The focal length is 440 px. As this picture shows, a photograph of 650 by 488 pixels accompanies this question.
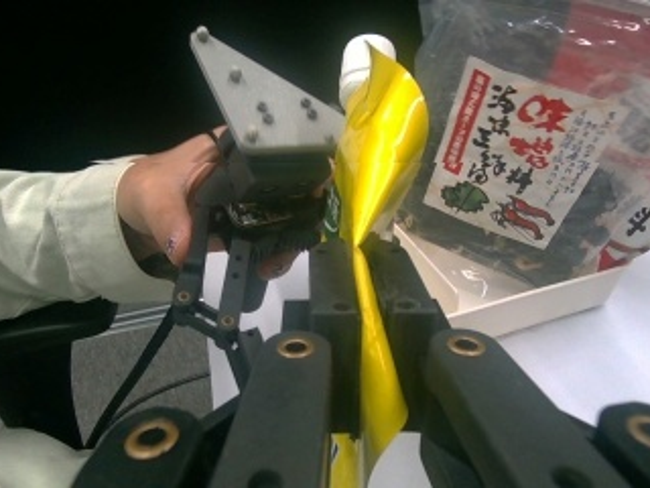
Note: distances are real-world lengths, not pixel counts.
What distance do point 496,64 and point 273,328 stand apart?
0.866 feet

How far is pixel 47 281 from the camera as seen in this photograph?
313mm

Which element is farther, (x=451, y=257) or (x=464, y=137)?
(x=451, y=257)

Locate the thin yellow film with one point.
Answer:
(380,153)

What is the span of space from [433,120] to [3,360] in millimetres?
409

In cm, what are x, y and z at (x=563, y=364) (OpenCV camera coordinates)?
(18.0, 9.1, 33.3)

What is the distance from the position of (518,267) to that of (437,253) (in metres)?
0.068

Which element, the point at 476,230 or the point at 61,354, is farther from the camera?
the point at 61,354

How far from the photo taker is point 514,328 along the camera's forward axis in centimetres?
35.3

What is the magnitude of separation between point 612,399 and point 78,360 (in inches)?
53.64

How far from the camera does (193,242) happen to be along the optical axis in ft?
0.694

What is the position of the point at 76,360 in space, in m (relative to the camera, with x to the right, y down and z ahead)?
(-0.731, 0.343, 1.280)

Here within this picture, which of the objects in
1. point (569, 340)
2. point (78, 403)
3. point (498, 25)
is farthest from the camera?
point (78, 403)

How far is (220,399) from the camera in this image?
328 mm

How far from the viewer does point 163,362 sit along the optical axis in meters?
1.261

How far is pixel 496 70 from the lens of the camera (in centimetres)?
28.7

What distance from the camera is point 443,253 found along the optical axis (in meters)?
0.393

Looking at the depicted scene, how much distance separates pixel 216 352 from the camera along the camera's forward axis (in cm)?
36.5
